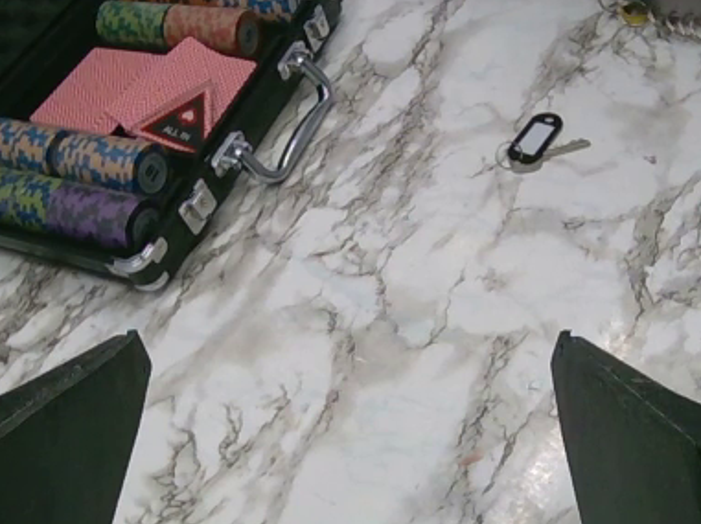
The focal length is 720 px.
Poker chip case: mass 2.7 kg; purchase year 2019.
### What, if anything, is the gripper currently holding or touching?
The gripper does not appear to be holding anything.

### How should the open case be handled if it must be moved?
Keep it level to avoid spilling its contents.

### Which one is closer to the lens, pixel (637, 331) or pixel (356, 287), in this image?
Pixel (637, 331)

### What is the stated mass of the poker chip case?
The stated mass of the poker chip case is 2.7 kg.

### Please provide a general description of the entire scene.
An open black case with metal fittings and a handle lies on a white surface with grey marble veining, holding colourful poker chips, red patterned cards and a triangular piece marked "ALL IN". A key with a black tag rests on the surface to the right. Two dark gripper fingers are visible at the lower corners.

